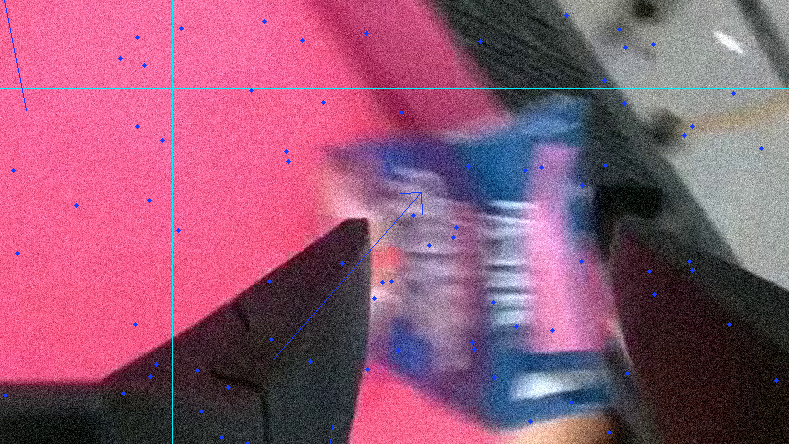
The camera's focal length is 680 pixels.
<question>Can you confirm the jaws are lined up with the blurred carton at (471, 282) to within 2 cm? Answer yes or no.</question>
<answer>No</answer>
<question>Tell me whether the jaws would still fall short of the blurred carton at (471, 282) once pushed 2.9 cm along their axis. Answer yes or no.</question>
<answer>Yes</answer>
